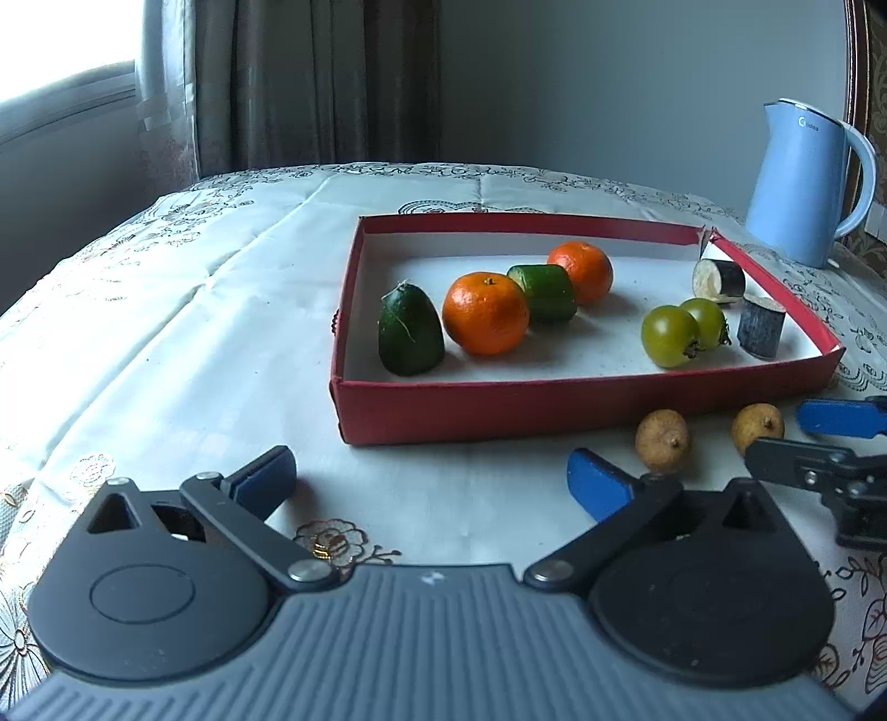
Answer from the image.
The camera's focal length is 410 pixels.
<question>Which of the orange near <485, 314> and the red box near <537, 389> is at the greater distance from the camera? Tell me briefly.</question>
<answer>My answer is the orange.</answer>
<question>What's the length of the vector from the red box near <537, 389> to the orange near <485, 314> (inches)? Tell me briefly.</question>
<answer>They're about 2.1 inches apart.</answer>
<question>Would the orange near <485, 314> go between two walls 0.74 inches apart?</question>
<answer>no</answer>
